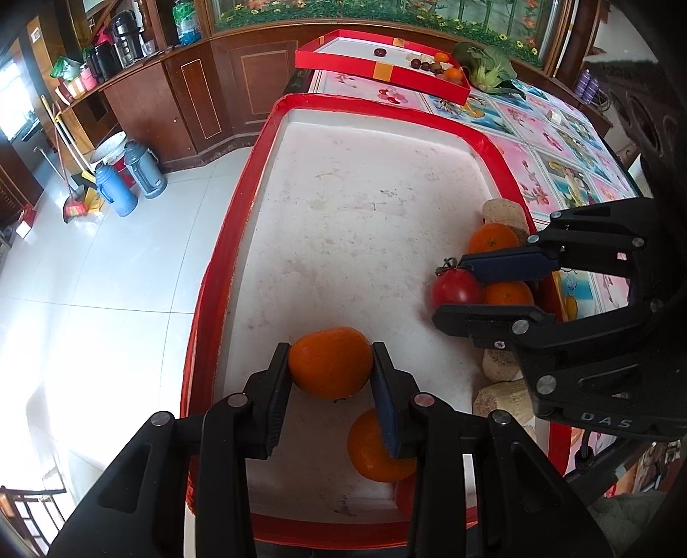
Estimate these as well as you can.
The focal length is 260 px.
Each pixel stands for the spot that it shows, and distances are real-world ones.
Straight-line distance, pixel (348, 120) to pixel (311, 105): 4 centimeters.
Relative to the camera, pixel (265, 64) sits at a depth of 93 centimeters.
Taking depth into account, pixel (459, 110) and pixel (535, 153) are 12 centimeters apart.
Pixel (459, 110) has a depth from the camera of 27 centimeters.
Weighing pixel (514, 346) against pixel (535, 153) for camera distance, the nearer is pixel (514, 346).
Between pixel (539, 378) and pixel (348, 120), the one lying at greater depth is pixel (348, 120).
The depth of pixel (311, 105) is 20 centimeters.
